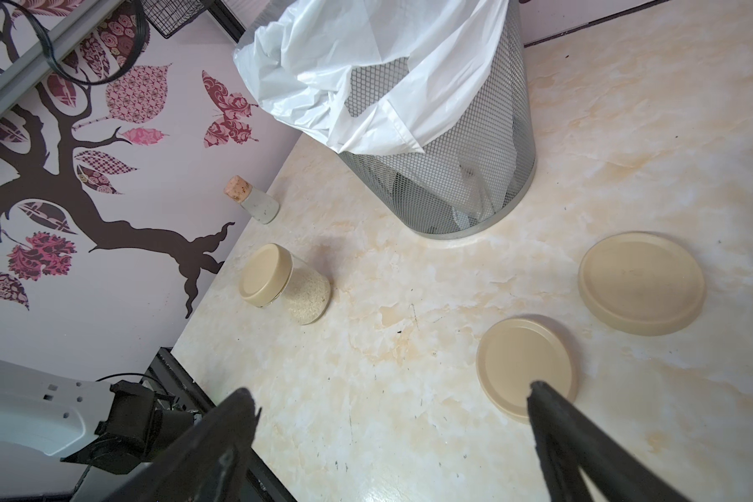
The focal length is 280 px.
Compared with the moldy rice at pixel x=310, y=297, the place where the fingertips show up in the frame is lower.
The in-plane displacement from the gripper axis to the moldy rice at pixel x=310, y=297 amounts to 0.124 m to the left and 0.167 m down.
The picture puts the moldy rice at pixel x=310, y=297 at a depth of 0.417 m.
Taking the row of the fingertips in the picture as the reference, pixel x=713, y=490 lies below it.
